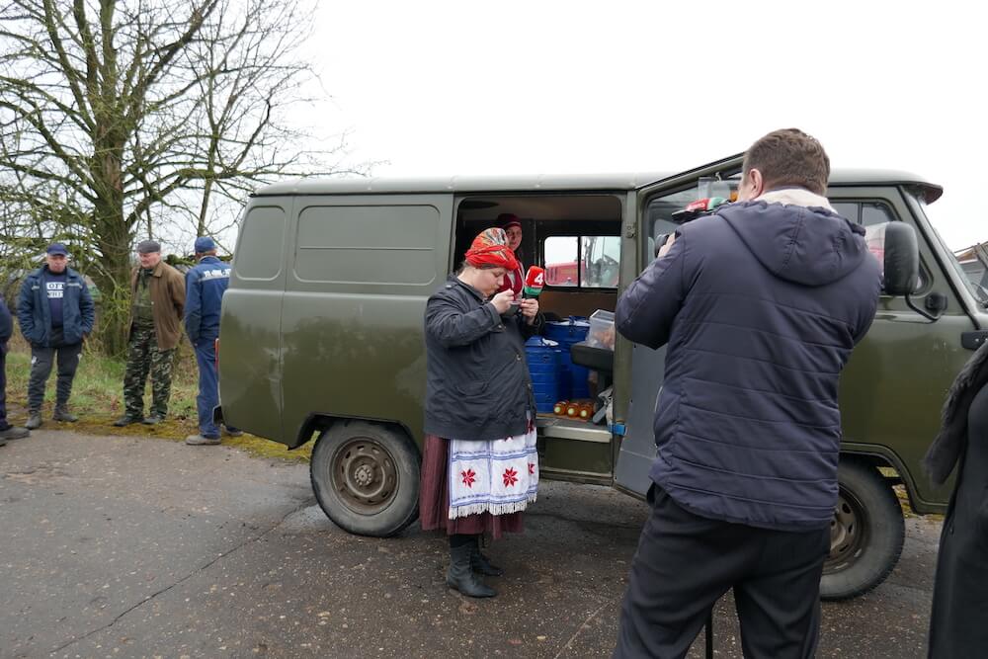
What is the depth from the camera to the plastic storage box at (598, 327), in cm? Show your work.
Opposite edges: (600, 309), (600, 348)
True size across the view ≈ 23.9 cm
Size in the image = 348 − 309 = 39 px
Focal length ≈ 690 px
Distance from the camera = focal length × true size / size in the image = 690 × 23.9 / 39 = 422.8 cm
